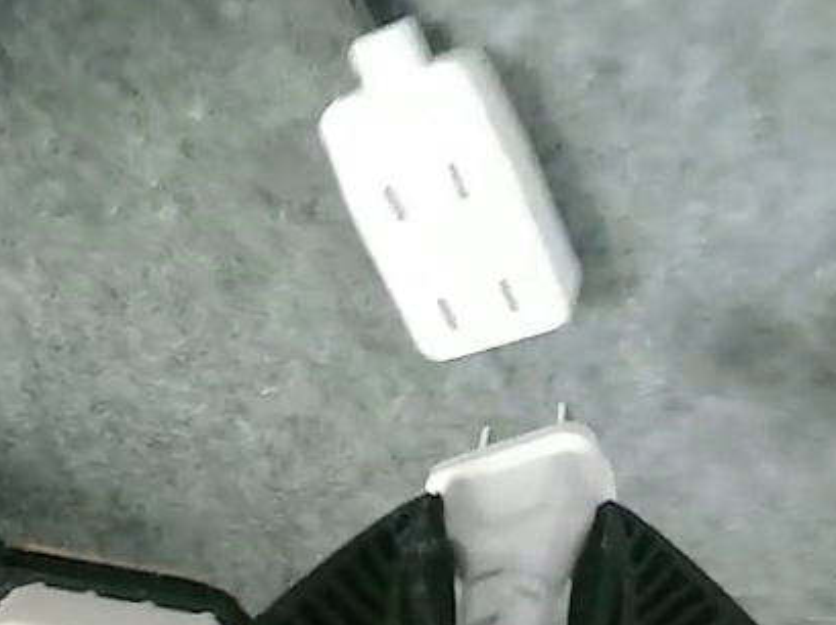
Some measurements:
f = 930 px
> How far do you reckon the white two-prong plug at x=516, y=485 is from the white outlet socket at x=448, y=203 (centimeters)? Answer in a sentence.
It comes to 5.3cm.
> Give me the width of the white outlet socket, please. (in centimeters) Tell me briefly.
Approximately 3.4cm.
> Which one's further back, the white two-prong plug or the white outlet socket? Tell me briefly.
The white outlet socket, by depth.
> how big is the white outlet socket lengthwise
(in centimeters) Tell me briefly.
Roughly 5.7cm at its longest.
